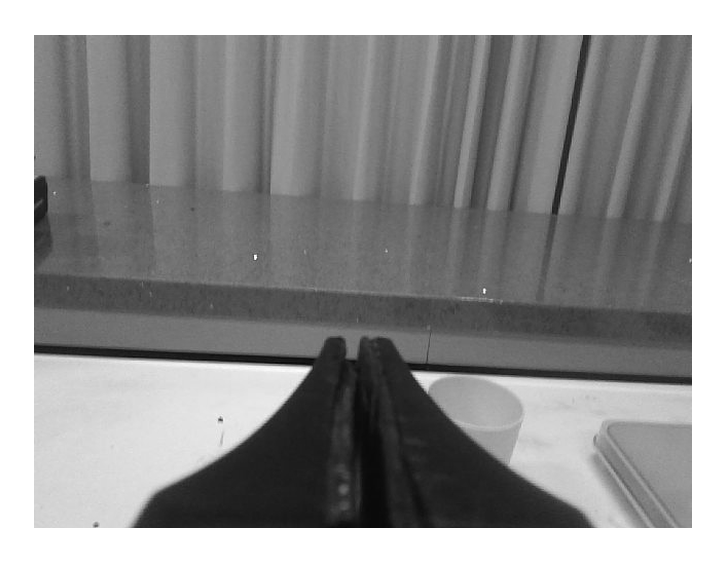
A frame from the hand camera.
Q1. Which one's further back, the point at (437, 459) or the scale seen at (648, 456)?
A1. The scale seen at (648, 456)

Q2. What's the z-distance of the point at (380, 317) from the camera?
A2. Around 58.8 cm

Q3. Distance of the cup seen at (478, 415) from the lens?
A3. Around 42.9 cm

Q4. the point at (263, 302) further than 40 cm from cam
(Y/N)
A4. Y

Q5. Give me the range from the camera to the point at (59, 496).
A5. Around 37.5 cm

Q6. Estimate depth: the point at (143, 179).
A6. Around 116.4 cm

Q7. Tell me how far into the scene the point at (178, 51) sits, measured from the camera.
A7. Around 106.1 cm

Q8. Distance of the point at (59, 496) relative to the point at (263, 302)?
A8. Around 26.4 cm

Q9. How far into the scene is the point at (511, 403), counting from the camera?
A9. Around 40.8 cm

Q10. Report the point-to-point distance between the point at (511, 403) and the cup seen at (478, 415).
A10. Around 3.4 cm

